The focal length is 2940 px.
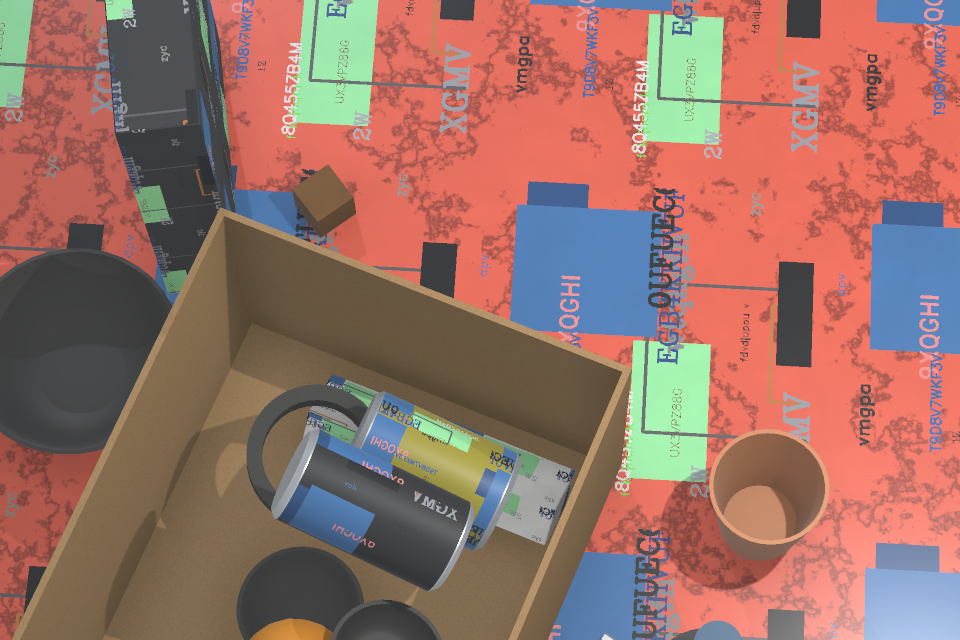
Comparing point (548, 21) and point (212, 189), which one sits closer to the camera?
point (212, 189)

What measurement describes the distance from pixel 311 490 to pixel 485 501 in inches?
5.28

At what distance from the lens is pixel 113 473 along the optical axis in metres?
1.96

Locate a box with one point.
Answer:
(171, 122)

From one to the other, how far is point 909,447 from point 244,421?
0.49 metres

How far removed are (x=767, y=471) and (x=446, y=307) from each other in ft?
0.98

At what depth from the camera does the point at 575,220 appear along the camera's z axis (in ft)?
7.28

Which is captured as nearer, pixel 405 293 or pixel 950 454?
pixel 405 293

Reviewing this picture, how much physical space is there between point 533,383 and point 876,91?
1.315 feet

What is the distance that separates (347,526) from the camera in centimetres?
192.2

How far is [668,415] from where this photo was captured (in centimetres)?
216.5

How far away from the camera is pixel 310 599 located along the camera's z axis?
211.5cm

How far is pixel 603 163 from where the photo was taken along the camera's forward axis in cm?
223.3

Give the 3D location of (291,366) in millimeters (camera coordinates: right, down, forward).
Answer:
(-140, 34, 2178)

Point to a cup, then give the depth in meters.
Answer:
(767, 492), 2.140 meters

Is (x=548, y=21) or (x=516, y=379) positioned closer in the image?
(x=516, y=379)

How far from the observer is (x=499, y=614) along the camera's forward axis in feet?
6.93

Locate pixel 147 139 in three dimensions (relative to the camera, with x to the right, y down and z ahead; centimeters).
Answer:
(-21.9, -11.9, 193.0)

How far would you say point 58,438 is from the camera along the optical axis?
214.5 centimetres
